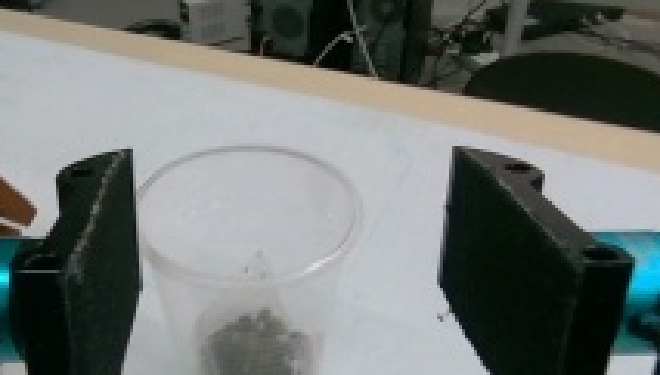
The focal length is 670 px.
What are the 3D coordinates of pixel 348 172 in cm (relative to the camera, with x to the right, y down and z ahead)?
(0.9, -0.8, 39.0)

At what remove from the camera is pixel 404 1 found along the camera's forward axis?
175.6 centimetres

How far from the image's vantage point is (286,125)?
1.411 feet

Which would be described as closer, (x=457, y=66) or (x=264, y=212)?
(x=264, y=212)

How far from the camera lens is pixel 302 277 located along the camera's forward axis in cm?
17.8

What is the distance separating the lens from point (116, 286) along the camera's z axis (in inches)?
3.73

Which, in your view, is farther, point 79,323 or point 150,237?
point 150,237

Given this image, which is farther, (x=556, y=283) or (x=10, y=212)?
(x=10, y=212)

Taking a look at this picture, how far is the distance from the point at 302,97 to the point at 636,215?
0.212 m

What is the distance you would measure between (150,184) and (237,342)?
2.29 inches

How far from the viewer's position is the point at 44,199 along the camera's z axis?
0.352 m

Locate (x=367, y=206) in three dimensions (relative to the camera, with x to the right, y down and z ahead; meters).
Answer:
(0.019, 0.010, 0.366)

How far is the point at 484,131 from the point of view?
455 millimetres

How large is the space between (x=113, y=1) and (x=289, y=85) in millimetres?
2173

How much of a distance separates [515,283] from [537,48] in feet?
7.532

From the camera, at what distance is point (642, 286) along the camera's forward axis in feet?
0.287

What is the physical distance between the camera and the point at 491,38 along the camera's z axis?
7.346 ft
